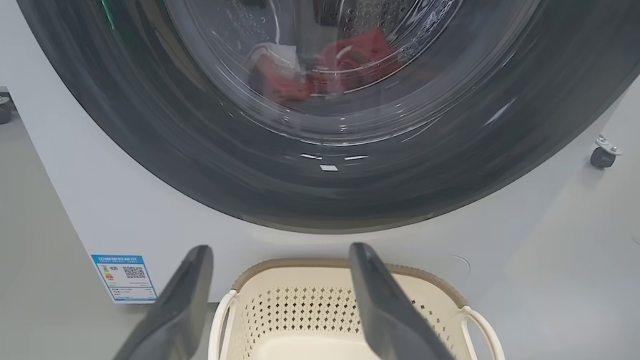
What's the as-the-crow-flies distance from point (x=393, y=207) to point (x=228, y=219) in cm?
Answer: 19.1 centimetres
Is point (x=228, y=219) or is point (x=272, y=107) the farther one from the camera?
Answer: point (x=228, y=219)
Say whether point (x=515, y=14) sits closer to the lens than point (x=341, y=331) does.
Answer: yes
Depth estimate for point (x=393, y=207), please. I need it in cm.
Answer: 37.2 centimetres
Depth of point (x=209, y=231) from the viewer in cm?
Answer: 41.7 centimetres
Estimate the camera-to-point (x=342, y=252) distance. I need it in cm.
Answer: 45.6 centimetres
